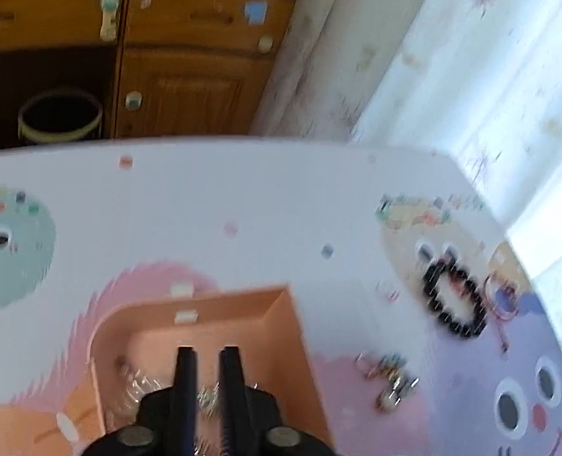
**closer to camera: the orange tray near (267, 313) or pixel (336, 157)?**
The orange tray near (267, 313).

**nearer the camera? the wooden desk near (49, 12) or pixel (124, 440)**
Pixel (124, 440).

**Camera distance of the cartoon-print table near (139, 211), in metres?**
0.307 metres.

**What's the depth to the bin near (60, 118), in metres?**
0.927 metres.

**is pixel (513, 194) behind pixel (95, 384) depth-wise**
Yes.

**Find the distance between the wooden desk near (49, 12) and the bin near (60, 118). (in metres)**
0.455 metres.

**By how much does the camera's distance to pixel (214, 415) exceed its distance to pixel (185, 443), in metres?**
0.157 metres.

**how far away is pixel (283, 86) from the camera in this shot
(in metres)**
0.844 metres.

